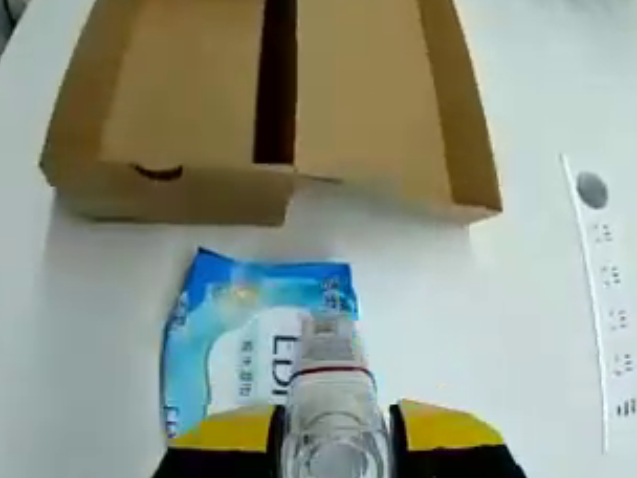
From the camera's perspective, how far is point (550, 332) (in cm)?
32.0

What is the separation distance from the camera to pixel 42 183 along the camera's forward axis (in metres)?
0.31

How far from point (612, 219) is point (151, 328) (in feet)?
1.37

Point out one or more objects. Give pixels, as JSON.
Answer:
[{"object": "clear bottle", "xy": [332, 420]}, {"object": "open cardboard shoe box", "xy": [273, 63]}]

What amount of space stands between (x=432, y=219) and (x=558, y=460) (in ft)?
0.75

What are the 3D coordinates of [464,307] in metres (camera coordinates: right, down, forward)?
(0.109, 0.052, 0.318)

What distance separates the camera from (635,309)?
1.104ft

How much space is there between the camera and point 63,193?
25.3 centimetres

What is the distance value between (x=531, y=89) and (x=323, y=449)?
42.8cm

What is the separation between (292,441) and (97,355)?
0.740 feet

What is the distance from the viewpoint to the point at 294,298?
0.27 meters

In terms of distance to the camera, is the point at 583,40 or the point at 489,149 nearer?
the point at 489,149

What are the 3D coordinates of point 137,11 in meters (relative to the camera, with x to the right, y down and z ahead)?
(-0.179, -0.217, 0.361)

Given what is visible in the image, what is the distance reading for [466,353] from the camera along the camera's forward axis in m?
0.31

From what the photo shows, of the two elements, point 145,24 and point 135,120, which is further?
point 145,24

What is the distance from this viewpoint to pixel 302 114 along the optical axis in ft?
0.83

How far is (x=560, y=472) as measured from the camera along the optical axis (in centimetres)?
28.2

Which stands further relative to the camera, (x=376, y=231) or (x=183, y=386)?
(x=376, y=231)
